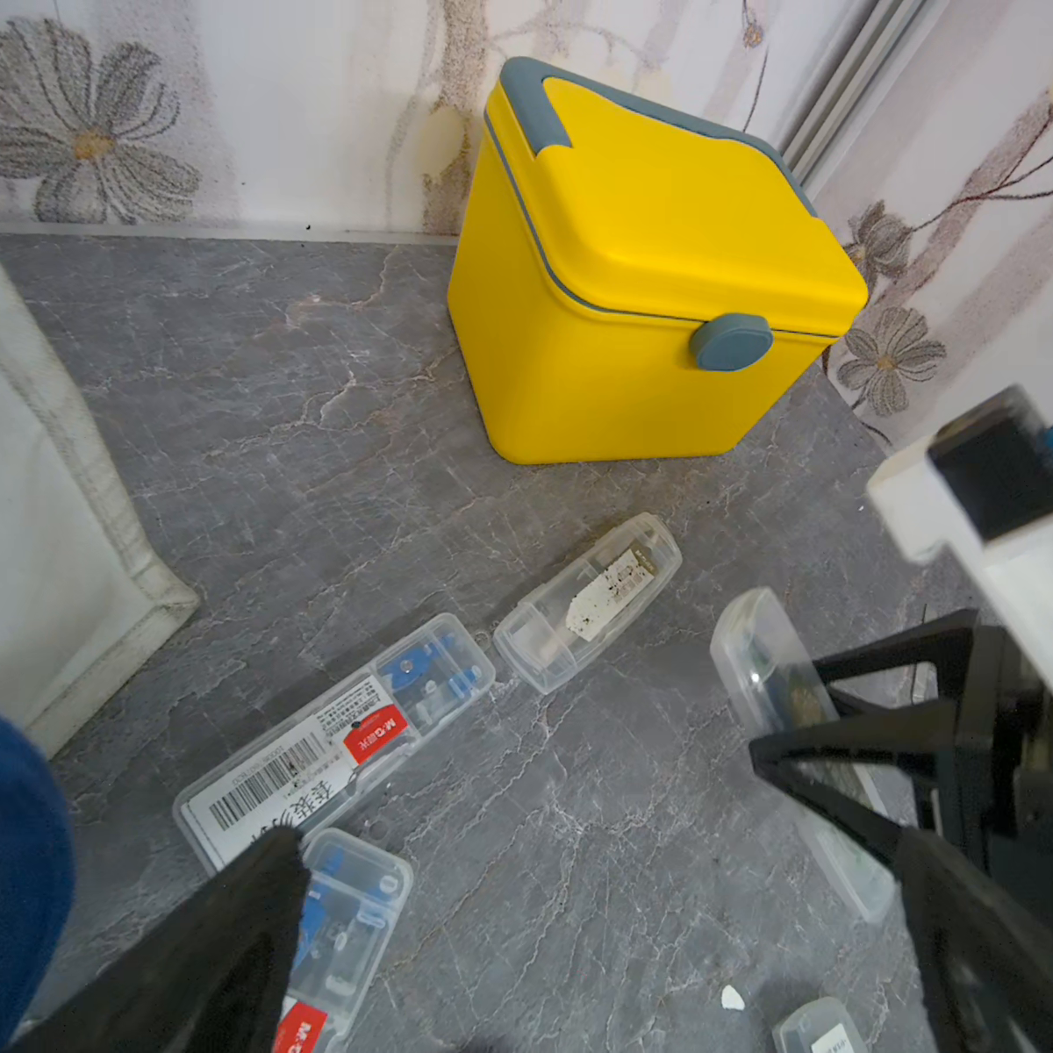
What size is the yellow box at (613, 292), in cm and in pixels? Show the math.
True size ~ 22.3 cm
Endpoints: (460, 238), (810, 362)
Size in pixels = sqrt((810 - 460)**2 + (362 - 238)**2) = 371 px
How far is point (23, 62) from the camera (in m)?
0.282
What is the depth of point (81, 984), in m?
0.181
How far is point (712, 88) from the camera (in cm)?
52.0
